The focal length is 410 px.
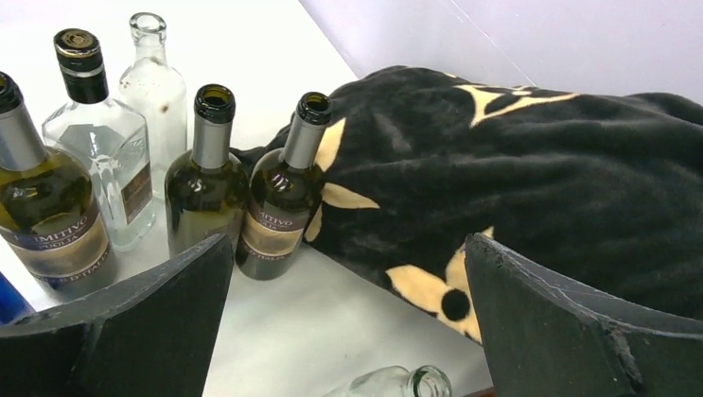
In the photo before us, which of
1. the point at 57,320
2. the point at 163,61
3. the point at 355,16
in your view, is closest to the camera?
the point at 57,320

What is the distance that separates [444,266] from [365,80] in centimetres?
26.6

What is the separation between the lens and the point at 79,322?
0.070 m

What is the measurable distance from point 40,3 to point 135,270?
50.8 centimetres

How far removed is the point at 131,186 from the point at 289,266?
0.207 meters

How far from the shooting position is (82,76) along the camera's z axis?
302mm

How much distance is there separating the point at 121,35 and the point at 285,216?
51.8 centimetres

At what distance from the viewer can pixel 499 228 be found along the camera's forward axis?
339 mm

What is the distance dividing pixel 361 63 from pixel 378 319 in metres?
0.509

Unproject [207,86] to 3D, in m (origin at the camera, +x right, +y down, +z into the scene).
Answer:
(-0.103, -0.081, 0.293)

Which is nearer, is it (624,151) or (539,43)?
(624,151)

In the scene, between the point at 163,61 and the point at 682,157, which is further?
the point at 163,61

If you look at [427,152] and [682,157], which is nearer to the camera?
[682,157]

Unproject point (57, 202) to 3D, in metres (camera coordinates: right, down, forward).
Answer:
(-0.228, 0.003, 0.314)

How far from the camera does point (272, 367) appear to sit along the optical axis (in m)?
0.480

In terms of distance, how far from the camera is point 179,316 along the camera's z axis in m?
0.104

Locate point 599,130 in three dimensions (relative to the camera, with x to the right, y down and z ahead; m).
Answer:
(0.193, -0.053, 0.315)

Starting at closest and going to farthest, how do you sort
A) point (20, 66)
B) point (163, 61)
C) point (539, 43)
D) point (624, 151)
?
1. point (624, 151)
2. point (163, 61)
3. point (539, 43)
4. point (20, 66)

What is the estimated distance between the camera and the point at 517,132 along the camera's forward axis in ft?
1.175

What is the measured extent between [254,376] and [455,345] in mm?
275

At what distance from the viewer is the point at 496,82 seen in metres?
0.608

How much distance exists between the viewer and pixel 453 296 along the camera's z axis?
387 mm

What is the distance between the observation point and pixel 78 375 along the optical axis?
0.217 feet
